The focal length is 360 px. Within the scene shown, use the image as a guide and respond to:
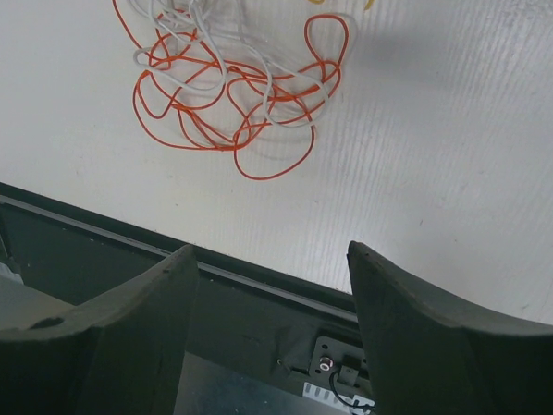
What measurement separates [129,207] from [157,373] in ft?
0.964

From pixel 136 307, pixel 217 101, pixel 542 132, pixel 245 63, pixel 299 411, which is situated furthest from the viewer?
pixel 299 411

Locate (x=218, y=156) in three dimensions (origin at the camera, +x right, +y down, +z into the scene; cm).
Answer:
(-4.8, -4.2, 29.8)

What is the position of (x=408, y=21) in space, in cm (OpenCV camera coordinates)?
(7.7, -10.9, 21.0)

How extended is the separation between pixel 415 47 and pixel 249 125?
0.403 feet

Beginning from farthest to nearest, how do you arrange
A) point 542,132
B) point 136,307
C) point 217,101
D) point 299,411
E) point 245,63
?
point 299,411 → point 217,101 → point 245,63 → point 542,132 → point 136,307

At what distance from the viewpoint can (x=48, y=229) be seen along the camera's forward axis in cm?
42.1

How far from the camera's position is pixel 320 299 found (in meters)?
0.339

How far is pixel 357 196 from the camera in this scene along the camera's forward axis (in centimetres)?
27.3

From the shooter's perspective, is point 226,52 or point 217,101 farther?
point 217,101

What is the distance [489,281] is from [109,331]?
280mm

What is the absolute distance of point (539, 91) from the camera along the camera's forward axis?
0.205 meters

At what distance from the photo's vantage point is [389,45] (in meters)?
0.219

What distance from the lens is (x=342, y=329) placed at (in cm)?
34.5

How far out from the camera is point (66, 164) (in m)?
0.364

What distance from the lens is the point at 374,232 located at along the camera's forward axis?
0.283m

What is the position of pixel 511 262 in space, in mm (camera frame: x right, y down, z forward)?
(170, 40, 258)

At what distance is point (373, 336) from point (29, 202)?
0.444m

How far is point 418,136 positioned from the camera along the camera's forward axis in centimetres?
23.8

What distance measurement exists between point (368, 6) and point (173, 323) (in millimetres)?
205

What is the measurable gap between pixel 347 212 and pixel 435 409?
21.4 cm

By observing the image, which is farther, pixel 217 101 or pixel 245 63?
pixel 217 101
